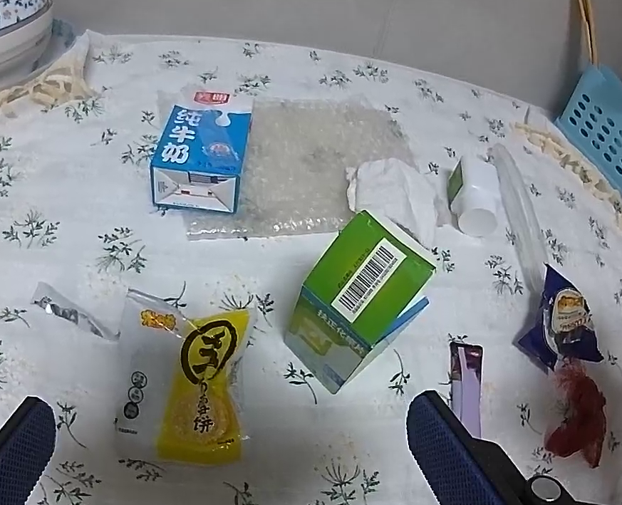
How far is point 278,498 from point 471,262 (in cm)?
25.0

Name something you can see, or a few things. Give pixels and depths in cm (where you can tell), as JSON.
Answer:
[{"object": "white packet", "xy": [137, 377], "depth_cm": 23.2}, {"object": "blue milk carton", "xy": [201, 157], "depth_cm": 29.9}, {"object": "yellow snack packet", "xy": [201, 384], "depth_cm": 23.9}, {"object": "crumpled tissue", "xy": [390, 189], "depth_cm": 34.6}, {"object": "small torn clear wrapper", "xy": [73, 310]}, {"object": "green carton", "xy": [358, 299], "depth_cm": 20.9}]

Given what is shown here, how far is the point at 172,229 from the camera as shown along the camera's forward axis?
31.3 cm

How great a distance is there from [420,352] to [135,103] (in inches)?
13.61

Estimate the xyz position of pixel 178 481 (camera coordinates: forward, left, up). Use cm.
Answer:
(21.0, 6.9, -12.7)

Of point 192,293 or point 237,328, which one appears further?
point 192,293

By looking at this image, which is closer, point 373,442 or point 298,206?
point 373,442

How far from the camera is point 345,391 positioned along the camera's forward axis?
10.57 inches

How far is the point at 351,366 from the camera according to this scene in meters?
0.230

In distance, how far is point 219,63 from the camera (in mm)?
469

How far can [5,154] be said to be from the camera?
0.316 metres

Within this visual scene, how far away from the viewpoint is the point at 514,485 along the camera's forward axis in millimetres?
72

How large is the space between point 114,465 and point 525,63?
691 mm

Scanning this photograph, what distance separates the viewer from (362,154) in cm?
41.2

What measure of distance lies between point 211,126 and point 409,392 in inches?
9.49

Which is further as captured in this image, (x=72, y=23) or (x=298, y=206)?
(x=72, y=23)

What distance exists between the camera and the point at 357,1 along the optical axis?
48.8cm

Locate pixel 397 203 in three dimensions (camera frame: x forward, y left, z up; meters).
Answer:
(0.339, -0.068, 0.038)
